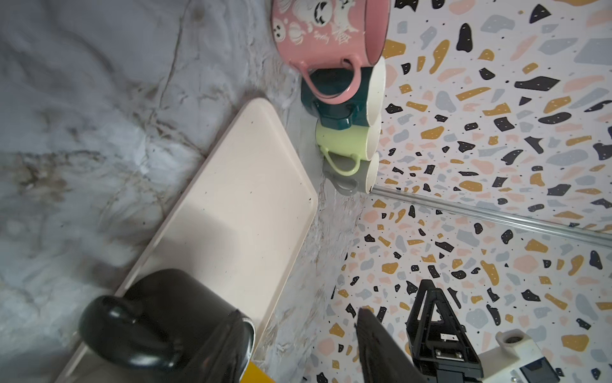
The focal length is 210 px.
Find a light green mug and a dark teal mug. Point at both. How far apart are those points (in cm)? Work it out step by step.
Light green mug: pixel (353, 142), depth: about 36.5 cm
Dark teal mug: pixel (358, 110), depth: about 29.1 cm
Offset across the image: about 2.5 cm
Depth offset = 36.5 - 29.1 = 7.4 cm
Straight-line distance = sqrt(offset across the image^2 + depth offset^2) = sqrt(2.5^2 + 7.4^2) = 7.8 cm
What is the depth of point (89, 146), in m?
0.149
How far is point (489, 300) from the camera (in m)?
0.700
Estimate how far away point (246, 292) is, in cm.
33.4
